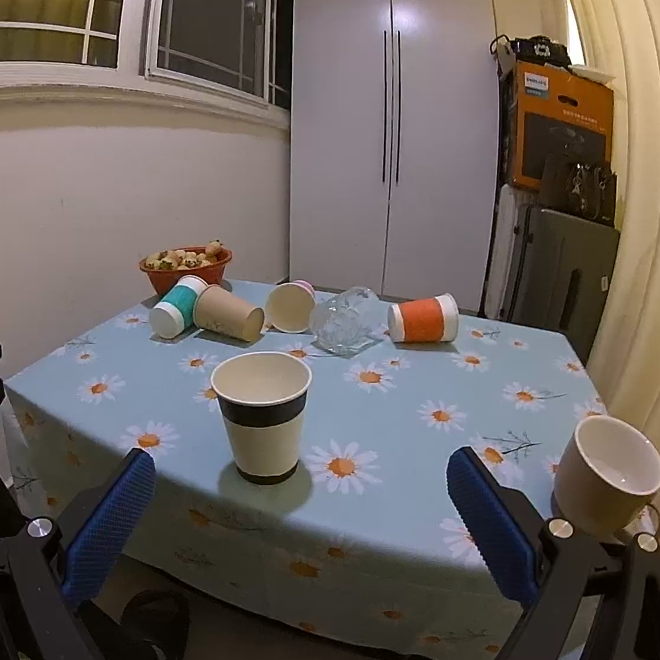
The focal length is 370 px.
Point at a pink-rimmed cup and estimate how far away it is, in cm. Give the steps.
Location: (291, 306)
Edges: (290, 282), (290, 333)
Apparent size = 333 - 282 = 51 px
Real size ≈ 7.6 cm
Distance = focal length * real size / apparent size = 370 * 7.6 / 51 = 55.1 cm
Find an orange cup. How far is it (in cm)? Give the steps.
Location: (423, 318)
Edges: (421, 299), (425, 343)
Apparent size = sqrt((425 - 421)^2 + (343 - 299)^2) = 44 px
Real size ≈ 6.3 cm
Distance = focal length * real size / apparent size = 370 * 6.3 / 44 = 53.0 cm
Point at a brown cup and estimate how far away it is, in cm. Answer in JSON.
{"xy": [227, 320], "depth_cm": 49.9}
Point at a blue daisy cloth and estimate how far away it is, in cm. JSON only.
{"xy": [421, 397], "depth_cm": 39.7}
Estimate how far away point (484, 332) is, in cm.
55.8
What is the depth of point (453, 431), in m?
0.342
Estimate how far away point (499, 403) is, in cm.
38.0
